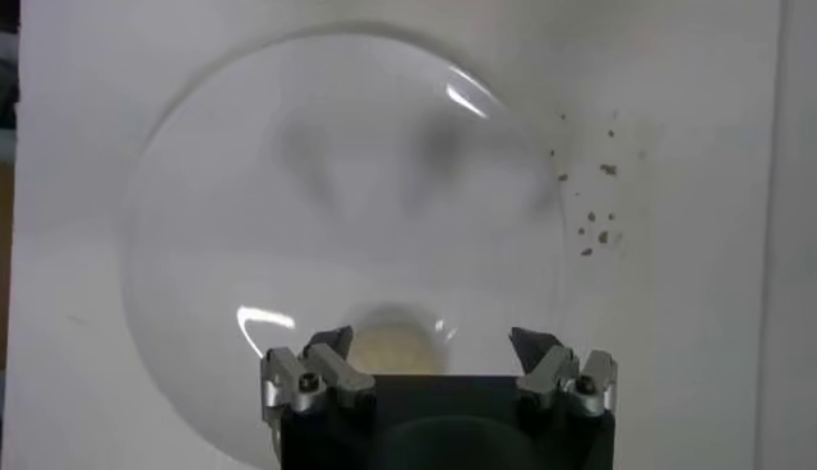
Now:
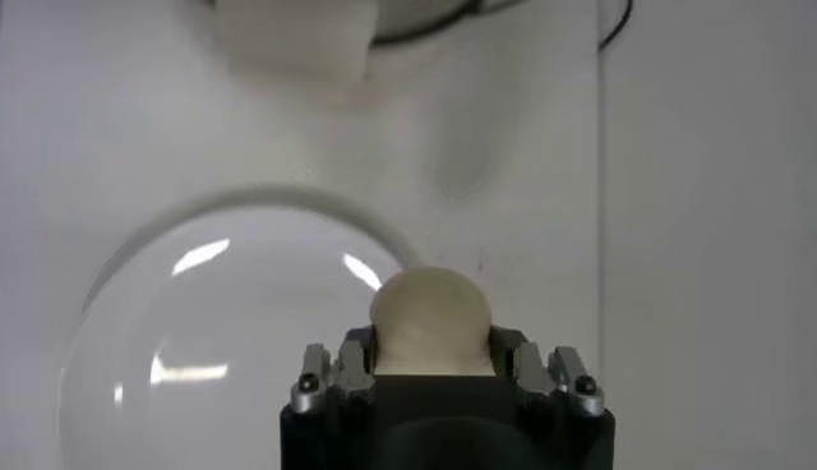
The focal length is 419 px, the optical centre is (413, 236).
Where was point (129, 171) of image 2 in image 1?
[186, 30]
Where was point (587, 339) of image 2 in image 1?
[740, 256]
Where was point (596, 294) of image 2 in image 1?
[755, 200]
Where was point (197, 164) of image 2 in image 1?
[263, 21]
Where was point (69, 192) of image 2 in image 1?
[122, 54]
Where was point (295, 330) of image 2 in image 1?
[379, 225]
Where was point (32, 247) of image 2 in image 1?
[86, 117]
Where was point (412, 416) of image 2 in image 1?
on the gripper
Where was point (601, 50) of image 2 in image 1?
out of view
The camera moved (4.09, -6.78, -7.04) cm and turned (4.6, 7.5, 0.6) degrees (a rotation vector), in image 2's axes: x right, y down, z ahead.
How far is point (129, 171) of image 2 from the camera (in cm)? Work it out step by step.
In image 1: (186, 30)
Lens distortion: small
Without the rotation = (186, 30) rotated by (-4.6, -7.5, -0.6) degrees = (117, 58)
Parallax in y = 58 - 171 = -113 px
Pixels from centre = 58 - 236 = -178 px
Depth = (focal length × move down - pixels from centre × move ahead) / parallax = (419 × (-6.78) - (-178) × (-7.04)) / (-113) = (-2840.82 - 1253.12) / (-113) = -4093.94 / (-113) = 36.2 cm
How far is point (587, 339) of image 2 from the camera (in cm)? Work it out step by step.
In image 1: (740, 256)
Lens distortion: small
Without the rotation = (740, 256) rotated by (-4.6, -7.5, -0.6) degrees = (662, 284)
Parallax in x = 662 - 587 = 75 px
Pixels from centre = 662 - 413 = 249 px
Depth = (focal length × move right - pixels from centre × move ahead) / parallax = (419 × 4.09 - 249 × (-7.04)) / 75 = (1713.71 - (-1752.96)) / 75 = 3466.67 / 75 = 46.2 cm
